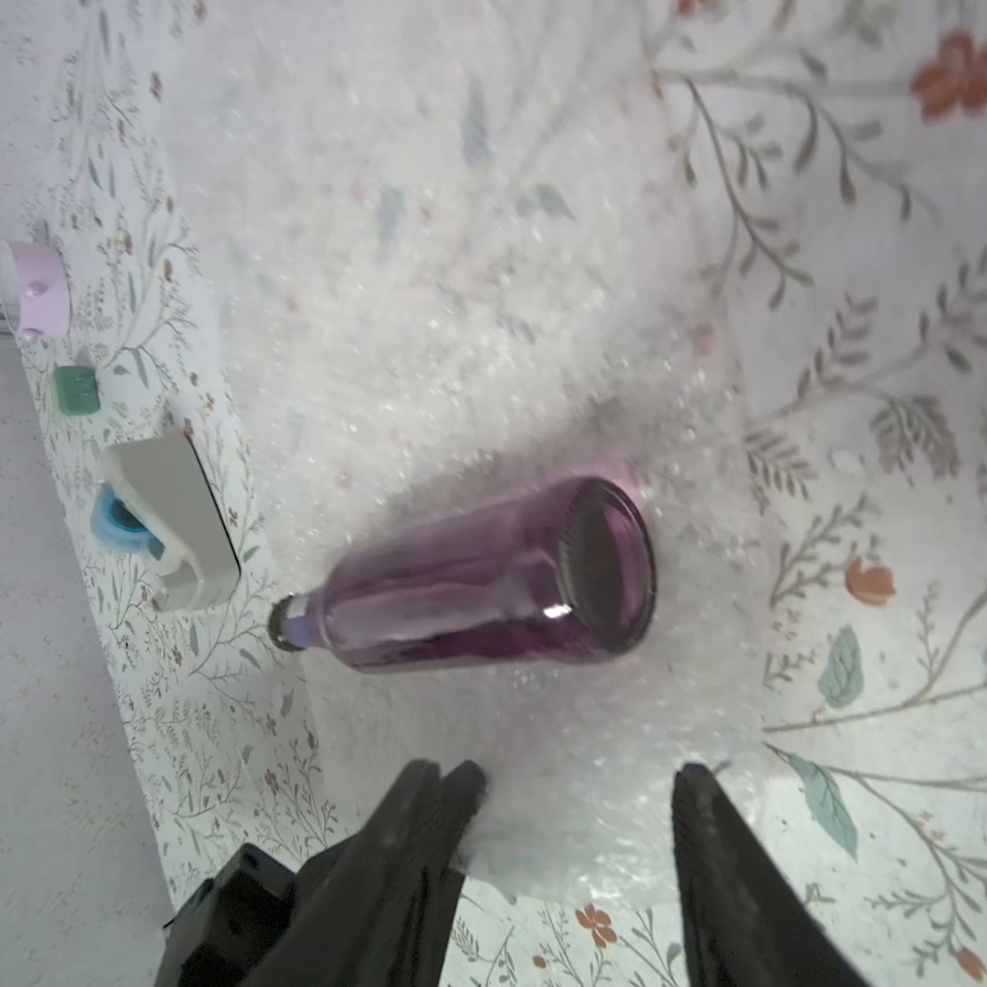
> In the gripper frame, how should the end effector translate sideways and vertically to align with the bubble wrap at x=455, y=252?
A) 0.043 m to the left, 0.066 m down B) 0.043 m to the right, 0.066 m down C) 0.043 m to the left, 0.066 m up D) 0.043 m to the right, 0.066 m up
C)
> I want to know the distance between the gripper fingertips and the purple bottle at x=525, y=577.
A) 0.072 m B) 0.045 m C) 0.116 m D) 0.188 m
A)
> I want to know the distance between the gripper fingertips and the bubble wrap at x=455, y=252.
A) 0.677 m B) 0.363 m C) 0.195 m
C)
